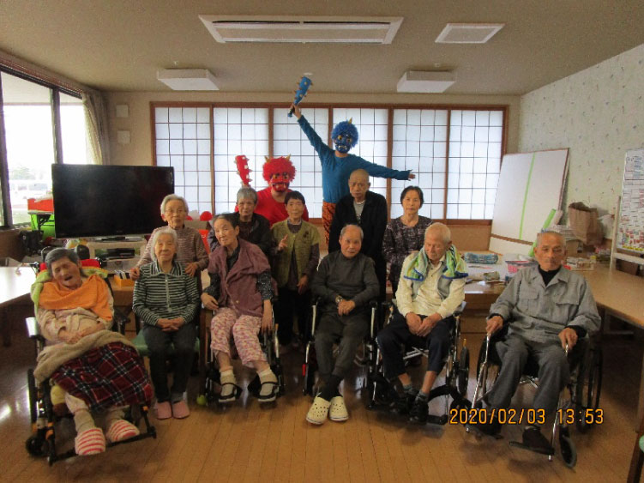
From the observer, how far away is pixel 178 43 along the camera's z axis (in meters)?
4.10

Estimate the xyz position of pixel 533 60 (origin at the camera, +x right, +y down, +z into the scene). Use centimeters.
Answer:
(225, -192, 459)

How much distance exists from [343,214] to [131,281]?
1547mm

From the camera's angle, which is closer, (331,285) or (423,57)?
(331,285)

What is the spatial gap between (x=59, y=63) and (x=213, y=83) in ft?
5.46

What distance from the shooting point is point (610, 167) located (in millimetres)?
4457

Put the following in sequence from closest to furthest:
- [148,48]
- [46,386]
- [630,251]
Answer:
[46,386] < [630,251] < [148,48]

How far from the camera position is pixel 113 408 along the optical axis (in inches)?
78.8

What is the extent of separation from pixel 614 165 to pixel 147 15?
180 inches

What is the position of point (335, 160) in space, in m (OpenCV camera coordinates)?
(0.11, -0.63, 3.37)

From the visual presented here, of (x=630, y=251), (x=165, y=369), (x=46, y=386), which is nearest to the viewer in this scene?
(x=46, y=386)

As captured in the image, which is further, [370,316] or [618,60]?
[618,60]

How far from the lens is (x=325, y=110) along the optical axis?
259 inches

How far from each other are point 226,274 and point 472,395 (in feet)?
5.38

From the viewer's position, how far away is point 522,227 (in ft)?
19.6

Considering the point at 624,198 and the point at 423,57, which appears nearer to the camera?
the point at 624,198

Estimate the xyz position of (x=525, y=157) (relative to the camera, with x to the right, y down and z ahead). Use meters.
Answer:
(2.88, -1.19, 6.12)

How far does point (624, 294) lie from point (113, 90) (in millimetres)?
6682

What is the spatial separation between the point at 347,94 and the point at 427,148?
1.50 metres

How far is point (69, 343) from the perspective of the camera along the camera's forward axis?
203cm

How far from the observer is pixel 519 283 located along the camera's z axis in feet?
7.59

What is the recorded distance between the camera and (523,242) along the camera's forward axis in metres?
5.93

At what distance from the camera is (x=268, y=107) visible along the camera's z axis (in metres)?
6.55
